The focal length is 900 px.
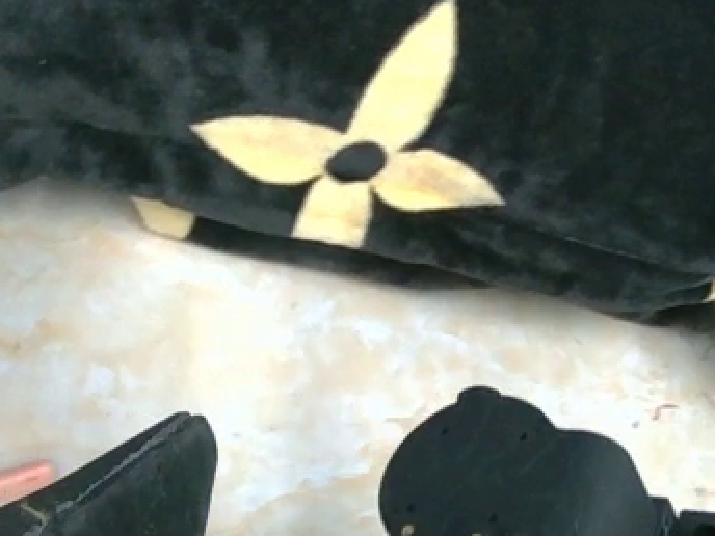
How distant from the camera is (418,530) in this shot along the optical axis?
240mm

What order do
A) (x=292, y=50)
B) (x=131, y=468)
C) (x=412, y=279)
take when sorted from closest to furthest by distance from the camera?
1. (x=131, y=468)
2. (x=292, y=50)
3. (x=412, y=279)

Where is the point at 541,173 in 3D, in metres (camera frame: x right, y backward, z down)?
(0.090, -0.429, -0.045)

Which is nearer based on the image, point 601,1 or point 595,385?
point 601,1

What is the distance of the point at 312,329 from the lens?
49.2 cm

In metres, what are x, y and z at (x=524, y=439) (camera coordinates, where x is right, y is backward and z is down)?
(0.047, -0.243, 0.048)

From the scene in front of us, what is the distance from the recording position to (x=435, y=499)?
0.800 ft

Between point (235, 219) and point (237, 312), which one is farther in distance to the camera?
point (237, 312)

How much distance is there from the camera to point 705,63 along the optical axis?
1.390 ft

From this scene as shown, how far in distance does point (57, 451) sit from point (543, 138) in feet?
0.872

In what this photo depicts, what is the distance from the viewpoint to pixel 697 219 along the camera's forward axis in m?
0.443

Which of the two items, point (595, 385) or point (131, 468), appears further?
point (595, 385)

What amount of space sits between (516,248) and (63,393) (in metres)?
0.230

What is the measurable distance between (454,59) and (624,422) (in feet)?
0.844

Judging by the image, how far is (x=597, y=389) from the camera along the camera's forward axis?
53.5cm

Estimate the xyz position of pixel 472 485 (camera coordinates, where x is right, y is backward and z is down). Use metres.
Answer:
(0.032, -0.241, 0.059)

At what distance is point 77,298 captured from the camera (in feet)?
1.504

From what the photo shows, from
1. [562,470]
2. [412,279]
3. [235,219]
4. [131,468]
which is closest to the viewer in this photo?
[131,468]

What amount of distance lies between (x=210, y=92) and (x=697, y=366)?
359mm

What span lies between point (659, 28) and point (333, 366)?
0.238 metres

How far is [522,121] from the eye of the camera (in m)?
0.415

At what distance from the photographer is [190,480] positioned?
0.138m

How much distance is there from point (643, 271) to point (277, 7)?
0.229m
